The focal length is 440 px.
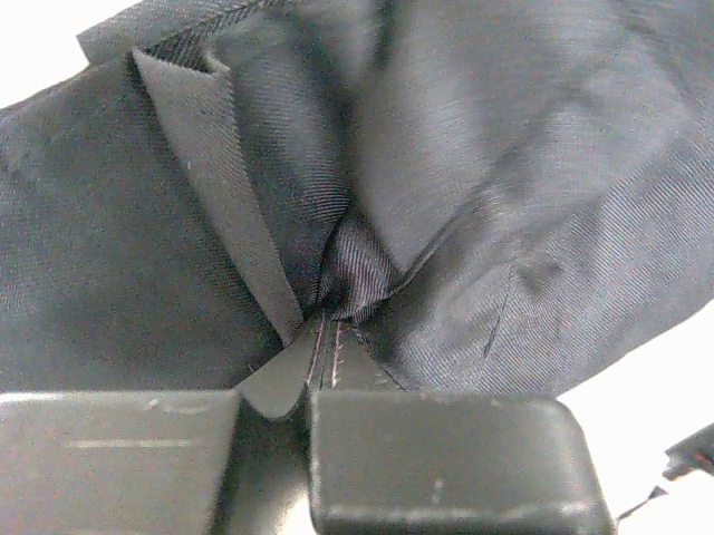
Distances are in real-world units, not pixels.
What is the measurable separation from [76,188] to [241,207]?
0.047m

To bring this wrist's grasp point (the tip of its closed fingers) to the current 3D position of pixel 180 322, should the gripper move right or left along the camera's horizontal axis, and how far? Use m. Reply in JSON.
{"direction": "left", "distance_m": 0.051}

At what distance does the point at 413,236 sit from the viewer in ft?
0.497

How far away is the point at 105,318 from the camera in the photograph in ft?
0.450

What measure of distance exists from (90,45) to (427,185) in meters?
0.106

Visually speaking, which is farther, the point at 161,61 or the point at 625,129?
the point at 625,129

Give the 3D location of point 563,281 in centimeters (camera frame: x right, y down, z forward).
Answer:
(8.9, 0.4, 17.9)

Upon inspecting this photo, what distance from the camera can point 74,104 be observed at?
11.7cm

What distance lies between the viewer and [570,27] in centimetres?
14.6

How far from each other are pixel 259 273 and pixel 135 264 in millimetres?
38

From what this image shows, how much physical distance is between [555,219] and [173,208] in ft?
0.454

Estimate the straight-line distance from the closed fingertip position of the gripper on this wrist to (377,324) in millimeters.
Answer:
20

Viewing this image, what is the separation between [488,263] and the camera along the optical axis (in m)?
0.164

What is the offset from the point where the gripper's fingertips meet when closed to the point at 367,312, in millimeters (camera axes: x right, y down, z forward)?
(12, -2, 9)

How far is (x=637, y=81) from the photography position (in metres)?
0.160

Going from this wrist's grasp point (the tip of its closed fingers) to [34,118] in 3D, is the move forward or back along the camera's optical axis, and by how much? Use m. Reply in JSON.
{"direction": "back", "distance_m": 0.034}

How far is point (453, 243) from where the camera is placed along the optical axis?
0.156m

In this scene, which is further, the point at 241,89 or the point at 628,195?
the point at 628,195

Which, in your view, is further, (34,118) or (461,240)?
(461,240)

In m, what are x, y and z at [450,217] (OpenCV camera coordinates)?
(0.036, -0.019, 0.153)

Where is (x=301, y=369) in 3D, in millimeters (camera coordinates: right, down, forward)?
(-10, 21, 91)

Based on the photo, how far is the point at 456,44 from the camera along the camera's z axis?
0.450ft

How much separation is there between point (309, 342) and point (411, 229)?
6.1 cm

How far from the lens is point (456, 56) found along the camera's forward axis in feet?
0.453

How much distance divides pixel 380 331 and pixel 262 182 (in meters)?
0.067
